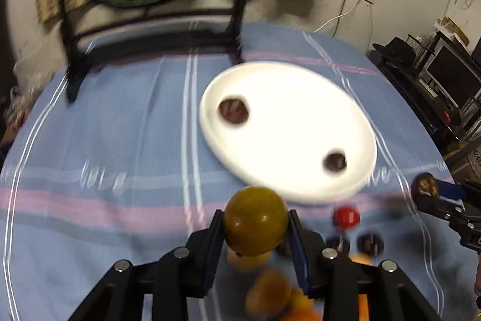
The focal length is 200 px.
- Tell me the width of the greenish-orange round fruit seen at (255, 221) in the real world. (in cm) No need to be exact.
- My estimate is 4 cm.
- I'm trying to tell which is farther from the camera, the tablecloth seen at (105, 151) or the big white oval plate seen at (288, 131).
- The big white oval plate is the more distant one.
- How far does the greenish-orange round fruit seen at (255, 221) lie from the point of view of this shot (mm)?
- Looks like 101 mm.
